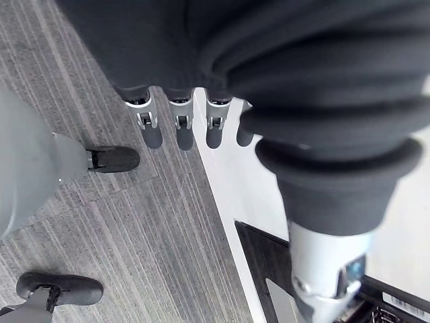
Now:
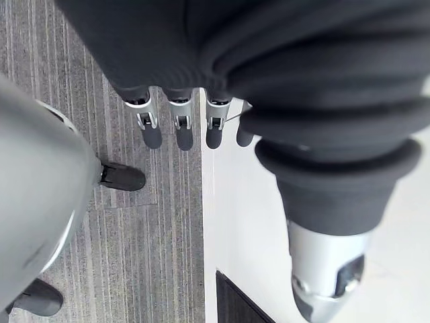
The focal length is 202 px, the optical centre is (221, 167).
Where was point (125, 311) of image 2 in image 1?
[163, 280]
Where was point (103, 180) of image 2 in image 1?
[96, 166]
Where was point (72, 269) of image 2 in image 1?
[101, 257]
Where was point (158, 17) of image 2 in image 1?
on the gripper
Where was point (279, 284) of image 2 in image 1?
hidden
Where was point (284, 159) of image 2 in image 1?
on the gripper
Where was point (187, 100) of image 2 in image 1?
on the gripper
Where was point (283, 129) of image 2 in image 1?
on the gripper
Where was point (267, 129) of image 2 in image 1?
on the gripper
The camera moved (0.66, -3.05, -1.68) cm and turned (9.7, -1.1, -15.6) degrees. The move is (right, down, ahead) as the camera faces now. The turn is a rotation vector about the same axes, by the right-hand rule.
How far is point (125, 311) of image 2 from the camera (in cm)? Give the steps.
Match in image 1: (163, 280)
Lens distortion: small
Corrected for the turn = (163, 280) rotated by (-9.7, 1.1, 15.6) degrees = (125, 306)
Parallax in y = 306 - 311 = -5 px, too small to triangulate
Depth by eye ≈ 57.3 cm
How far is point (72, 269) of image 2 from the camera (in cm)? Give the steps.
Match in image 1: (101, 257)
Lens distortion: small
Corrected for the turn = (101, 257) rotated by (-9.7, 1.1, 15.6) degrees = (71, 260)
Parallax in y = 260 - 269 = -9 px, too small to triangulate
Depth by eye ≈ 51.1 cm
